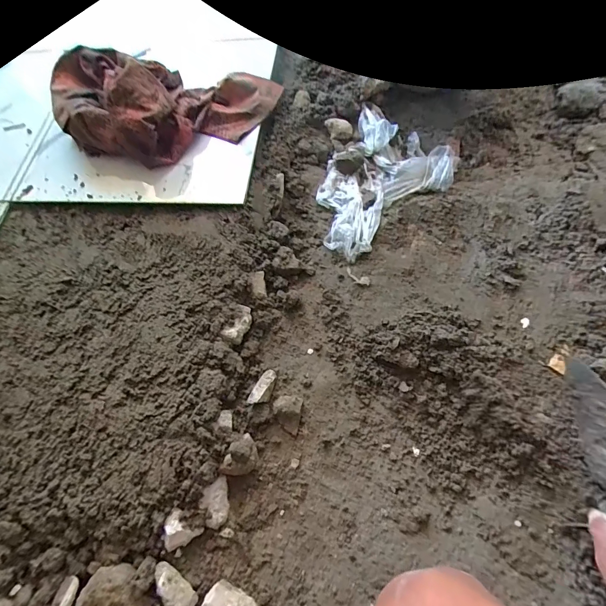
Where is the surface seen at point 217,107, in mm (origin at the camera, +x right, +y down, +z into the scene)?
(-180, -410, 778)

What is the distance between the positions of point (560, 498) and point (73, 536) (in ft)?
2.212

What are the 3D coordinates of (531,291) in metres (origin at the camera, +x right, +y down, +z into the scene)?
(0.391, -0.020, 0.634)

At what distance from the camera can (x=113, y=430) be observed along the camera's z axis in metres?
0.564

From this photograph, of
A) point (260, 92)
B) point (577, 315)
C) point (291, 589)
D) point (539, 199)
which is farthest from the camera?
point (260, 92)

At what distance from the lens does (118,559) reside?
0.515 m

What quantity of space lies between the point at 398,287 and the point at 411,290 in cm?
2.3

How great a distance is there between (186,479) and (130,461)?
0.090m

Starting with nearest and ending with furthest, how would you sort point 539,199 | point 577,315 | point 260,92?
point 577,315
point 539,199
point 260,92

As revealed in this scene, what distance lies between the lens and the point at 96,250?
705 millimetres

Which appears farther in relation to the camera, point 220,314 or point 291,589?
point 220,314

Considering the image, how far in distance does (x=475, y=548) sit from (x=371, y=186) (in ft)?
2.084

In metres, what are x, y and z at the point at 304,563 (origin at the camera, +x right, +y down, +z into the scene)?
(0.002, 0.371, 0.529)

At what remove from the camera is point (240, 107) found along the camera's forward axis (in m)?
0.789

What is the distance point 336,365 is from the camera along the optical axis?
62.6 cm

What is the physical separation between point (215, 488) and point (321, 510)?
0.527ft

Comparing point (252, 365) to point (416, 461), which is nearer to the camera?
point (416, 461)

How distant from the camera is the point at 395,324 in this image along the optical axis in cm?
64.6

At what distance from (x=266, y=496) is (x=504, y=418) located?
0.370m

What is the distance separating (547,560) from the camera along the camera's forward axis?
492 mm

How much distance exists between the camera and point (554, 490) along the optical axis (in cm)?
50.8

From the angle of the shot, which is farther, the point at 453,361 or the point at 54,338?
the point at 54,338

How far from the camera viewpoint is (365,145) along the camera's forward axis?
2.639ft
